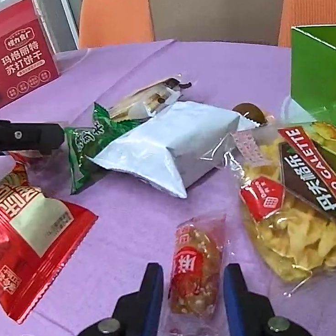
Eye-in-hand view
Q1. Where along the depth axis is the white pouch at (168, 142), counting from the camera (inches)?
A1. roughly 6.2 inches

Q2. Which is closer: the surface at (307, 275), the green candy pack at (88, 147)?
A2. the surface at (307, 275)

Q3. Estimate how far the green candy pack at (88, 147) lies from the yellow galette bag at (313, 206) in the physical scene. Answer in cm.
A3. roughly 14.9 centimetres

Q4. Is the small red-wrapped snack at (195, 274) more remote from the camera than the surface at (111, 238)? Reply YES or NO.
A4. NO

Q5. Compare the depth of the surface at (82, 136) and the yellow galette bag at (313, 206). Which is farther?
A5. the surface at (82, 136)

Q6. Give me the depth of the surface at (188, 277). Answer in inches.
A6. roughly 4.4 inches

